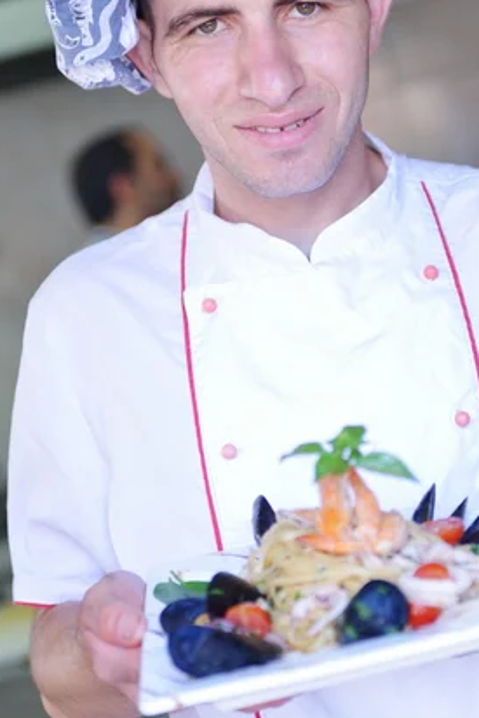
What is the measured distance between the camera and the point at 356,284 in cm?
141

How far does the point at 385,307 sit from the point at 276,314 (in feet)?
0.36

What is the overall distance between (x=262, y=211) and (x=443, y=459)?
1.07 feet

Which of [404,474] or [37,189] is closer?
[404,474]

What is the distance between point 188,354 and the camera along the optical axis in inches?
56.6

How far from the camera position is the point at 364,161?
149cm

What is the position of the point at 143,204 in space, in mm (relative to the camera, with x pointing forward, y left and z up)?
(3913, 268, 432)

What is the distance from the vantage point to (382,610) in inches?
40.4

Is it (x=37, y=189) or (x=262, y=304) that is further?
(x=37, y=189)

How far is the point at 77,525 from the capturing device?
1467 millimetres

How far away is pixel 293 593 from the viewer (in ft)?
3.59

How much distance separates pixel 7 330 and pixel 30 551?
3.15m

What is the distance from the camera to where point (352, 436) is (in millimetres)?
1238

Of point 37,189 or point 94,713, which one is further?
point 37,189

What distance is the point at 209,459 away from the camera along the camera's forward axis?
4.56 feet

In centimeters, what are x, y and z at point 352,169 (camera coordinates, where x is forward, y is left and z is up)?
(146, -12, 20)

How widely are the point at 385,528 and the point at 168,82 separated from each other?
21.3 inches

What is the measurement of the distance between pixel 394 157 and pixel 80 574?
55cm

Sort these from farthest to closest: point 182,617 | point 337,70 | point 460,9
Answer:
point 460,9 → point 337,70 → point 182,617

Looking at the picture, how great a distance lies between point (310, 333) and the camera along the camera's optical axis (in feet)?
4.57

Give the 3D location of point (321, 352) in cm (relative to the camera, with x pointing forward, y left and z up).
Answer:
(138, -8, 1)

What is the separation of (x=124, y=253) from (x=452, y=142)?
2.91 metres

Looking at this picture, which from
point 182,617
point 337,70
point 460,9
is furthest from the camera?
point 460,9
